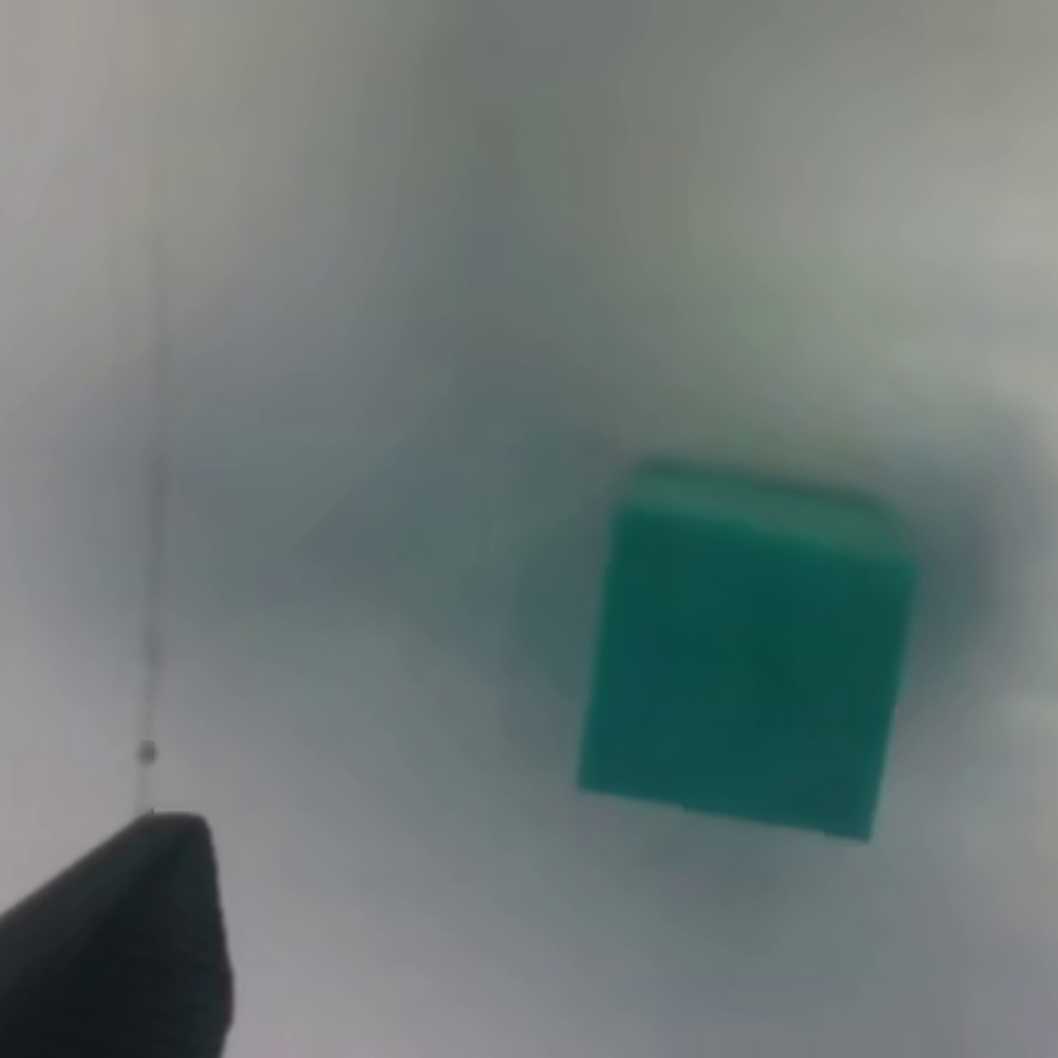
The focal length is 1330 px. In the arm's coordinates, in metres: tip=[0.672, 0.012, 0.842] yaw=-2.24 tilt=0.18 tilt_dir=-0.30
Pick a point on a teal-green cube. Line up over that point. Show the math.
Teal-green cube: pixel (743, 653)
Going straight down, the gripper lands at: (747, 648)
Gap right in the picture ≈ 0.000 m
Gap up in the picture ≈ -0.001 m
Picture right, in the arm's axes = (cos(yaw), sin(yaw)) = (cos(-2.24), sin(-2.24)) = (-0.620, -0.784)
Picture up, in the arm's axes = (-sin(yaw), cos(yaw)) = (0.784, -0.620)
Move = gap right · picture right + gap up · picture up = 0.000 · (-0.620, -0.784) + (-0.001) · (0.784, -0.620) = (-0.001, 0.001) m
Goal = tip + move = (0.672, 0.012) + (-0.001, 0.001) = (0.671, 0.013) m
Length of the move = √((-0.001)² + 0.001²) = 0.001 m
Lined up already (within 0.02 m)? 0.001 < 0.02, so yes
